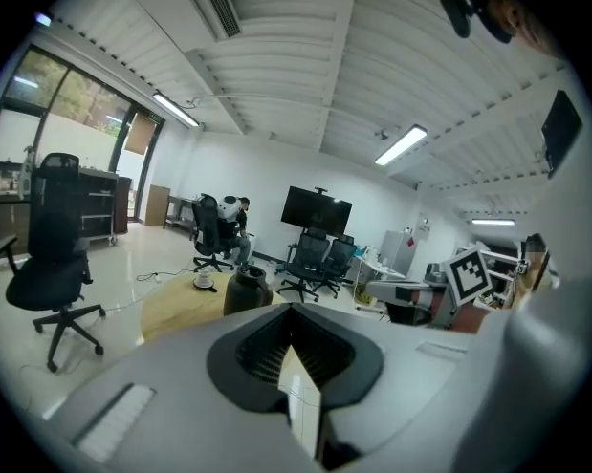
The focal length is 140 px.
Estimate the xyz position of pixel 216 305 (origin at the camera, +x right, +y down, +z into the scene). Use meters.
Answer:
(-0.312, 0.272, 0.496)

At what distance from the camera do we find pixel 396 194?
295.5 cm

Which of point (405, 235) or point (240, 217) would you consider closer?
point (240, 217)

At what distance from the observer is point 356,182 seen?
2.989m

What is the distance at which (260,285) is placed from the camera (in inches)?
16.14

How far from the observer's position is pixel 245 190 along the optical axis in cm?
312.3

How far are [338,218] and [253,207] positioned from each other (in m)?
1.834

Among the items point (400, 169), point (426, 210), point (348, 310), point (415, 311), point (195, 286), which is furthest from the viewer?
point (426, 210)

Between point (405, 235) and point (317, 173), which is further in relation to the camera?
point (317, 173)

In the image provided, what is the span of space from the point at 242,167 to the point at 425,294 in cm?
367.9

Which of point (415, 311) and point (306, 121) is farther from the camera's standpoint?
point (306, 121)

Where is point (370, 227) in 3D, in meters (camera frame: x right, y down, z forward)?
(1.677, -0.194, 3.042)

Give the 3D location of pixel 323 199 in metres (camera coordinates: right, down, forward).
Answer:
(0.516, -0.695, 2.614)

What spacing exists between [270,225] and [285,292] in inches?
61.97

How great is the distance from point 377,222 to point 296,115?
275.6cm

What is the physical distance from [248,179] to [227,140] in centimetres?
127.4

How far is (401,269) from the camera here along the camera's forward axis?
254.1 cm

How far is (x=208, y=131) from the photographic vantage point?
3.023 m

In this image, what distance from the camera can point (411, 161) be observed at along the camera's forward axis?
6.776 feet

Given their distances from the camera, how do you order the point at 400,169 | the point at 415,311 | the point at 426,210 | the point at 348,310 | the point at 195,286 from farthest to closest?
1. the point at 426,210
2. the point at 400,169
3. the point at 348,310
4. the point at 195,286
5. the point at 415,311

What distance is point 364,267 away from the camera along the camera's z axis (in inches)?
116.44

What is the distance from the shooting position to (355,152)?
9.186ft

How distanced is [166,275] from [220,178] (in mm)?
2537
